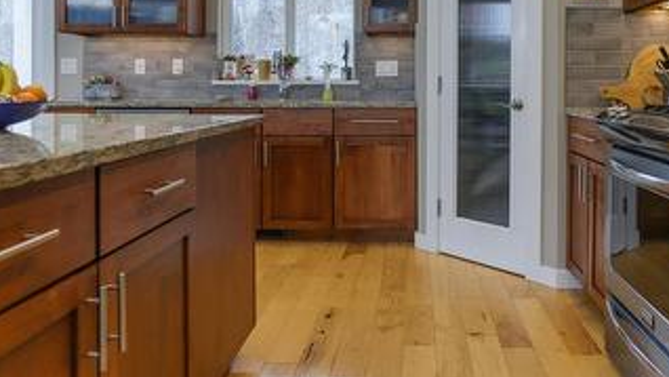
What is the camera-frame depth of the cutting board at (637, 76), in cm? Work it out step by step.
Edge pixels: (643, 47), (642, 109)
Real size across the line of sight ≈ 30.0 cm
Size in the image = √((643 - 642)² + (109 - 47)²) = 62 px
Focal length ≈ 630 px
Distance from the camera = focal length · real size / size in the image = 630 · 30.0 / 62 = 304.8 cm
